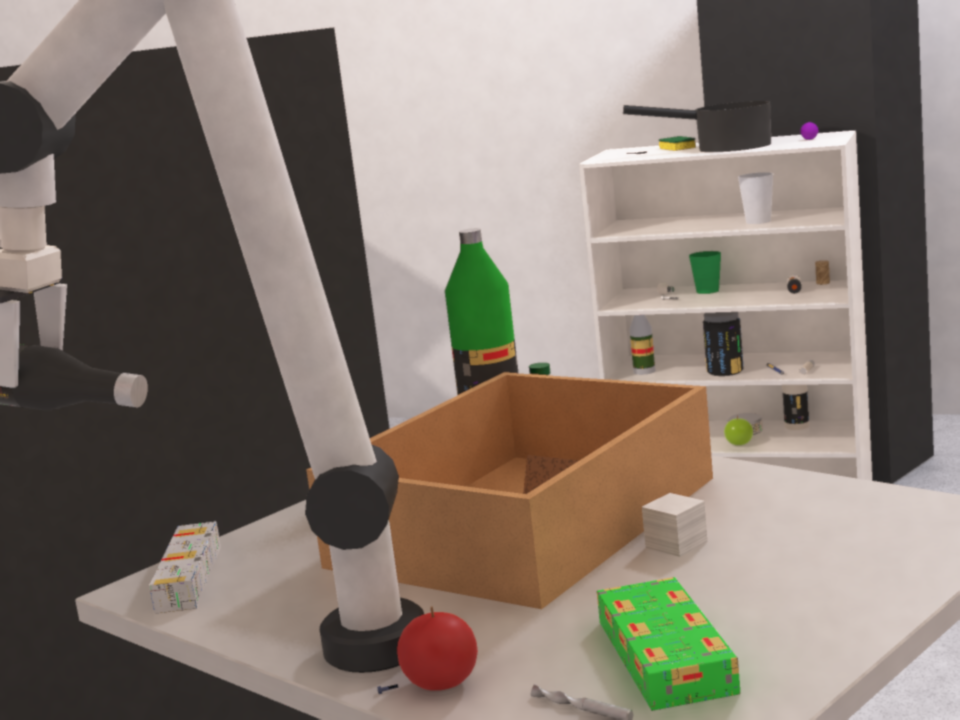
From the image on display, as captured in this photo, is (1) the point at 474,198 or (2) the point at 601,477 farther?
(1) the point at 474,198

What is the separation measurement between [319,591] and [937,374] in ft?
9.319

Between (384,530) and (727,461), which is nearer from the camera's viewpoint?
(384,530)

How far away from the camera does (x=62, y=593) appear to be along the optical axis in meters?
1.831

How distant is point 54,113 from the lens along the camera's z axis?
1.209 meters

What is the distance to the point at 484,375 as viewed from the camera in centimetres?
185.1

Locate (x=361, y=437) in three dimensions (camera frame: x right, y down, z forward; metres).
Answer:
(-0.111, 0.073, 1.283)

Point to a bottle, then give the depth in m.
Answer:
(68, 382), 1.265 m

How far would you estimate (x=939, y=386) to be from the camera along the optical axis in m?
3.927

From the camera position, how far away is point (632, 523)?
1545 millimetres

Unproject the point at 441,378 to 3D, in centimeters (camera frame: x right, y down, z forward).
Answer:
(-12.5, 6.0, 446.3)

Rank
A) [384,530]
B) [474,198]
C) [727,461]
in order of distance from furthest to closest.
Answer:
[474,198], [727,461], [384,530]

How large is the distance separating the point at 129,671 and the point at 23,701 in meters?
0.160

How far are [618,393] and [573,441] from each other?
104mm

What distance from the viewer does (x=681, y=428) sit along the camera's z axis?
1631 mm

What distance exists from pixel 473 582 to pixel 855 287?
1944mm

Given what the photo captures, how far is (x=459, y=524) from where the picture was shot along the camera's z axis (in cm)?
143.1

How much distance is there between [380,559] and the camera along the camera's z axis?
130.4 cm
